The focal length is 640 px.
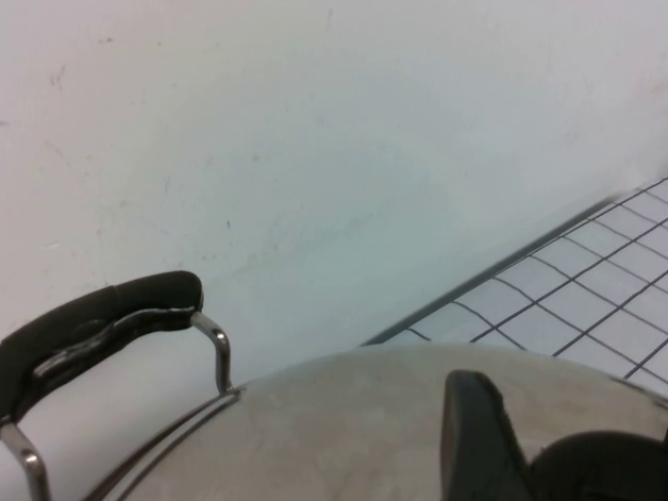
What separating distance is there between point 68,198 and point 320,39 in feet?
0.480

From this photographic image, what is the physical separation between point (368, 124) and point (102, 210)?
0.167m

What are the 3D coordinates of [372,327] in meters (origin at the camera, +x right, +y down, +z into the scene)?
(0.029, 0.057, 0.478)

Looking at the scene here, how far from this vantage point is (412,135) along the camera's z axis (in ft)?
1.357

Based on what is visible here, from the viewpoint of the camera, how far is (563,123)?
558 mm

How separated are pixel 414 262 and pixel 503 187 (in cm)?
11.1

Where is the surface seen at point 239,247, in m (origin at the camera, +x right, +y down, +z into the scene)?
(-0.051, -0.002, 0.345)

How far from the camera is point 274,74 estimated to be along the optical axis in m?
0.314

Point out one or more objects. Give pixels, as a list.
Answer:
- dome (312, 433)

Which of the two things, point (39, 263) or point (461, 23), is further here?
point (461, 23)

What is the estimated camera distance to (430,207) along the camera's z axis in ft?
1.526

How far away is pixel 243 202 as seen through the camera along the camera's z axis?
1.092ft

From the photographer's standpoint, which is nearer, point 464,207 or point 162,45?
point 162,45

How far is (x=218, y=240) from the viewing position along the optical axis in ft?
1.090

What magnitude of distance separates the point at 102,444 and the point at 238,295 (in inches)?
4.30

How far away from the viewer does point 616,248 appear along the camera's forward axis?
0.681 m

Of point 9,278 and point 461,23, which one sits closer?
point 9,278

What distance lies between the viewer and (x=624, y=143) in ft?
2.218
